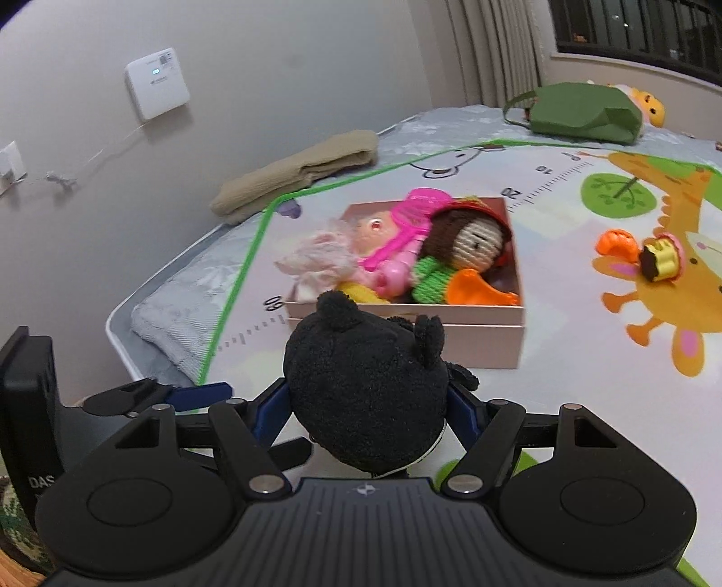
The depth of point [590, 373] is 226 mm.
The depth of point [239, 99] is 726 mm.
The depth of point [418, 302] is 275 mm.
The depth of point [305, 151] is 755 mm.
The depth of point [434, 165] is 638 mm.
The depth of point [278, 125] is 841 mm.
